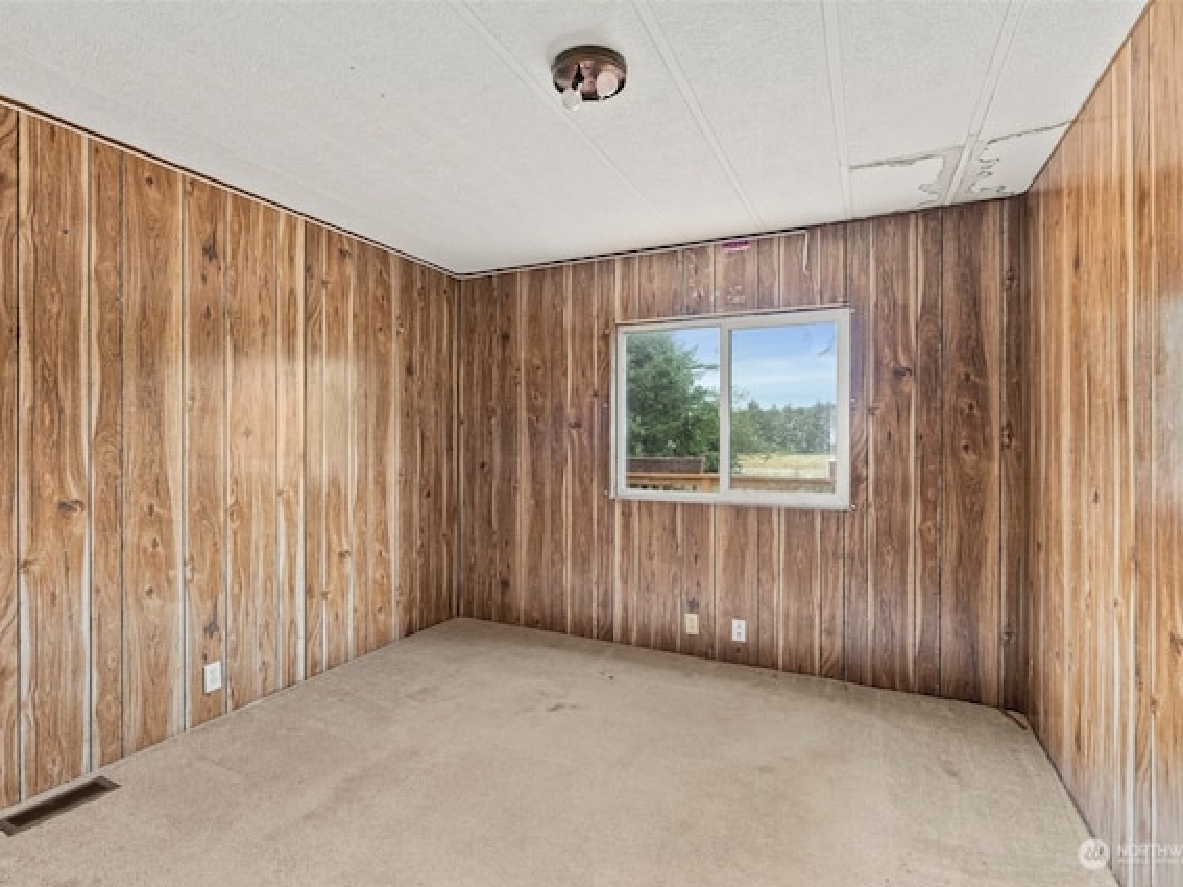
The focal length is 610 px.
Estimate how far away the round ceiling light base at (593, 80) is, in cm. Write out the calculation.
Edges: (551, 76), (627, 76)
Physical size ≈ 22.3 cm
Apparent size = 627 - 551 = 76 px
Distance = focal length · physical size / apparent size = 610 · 22.3 / 76 = 179.0 cm
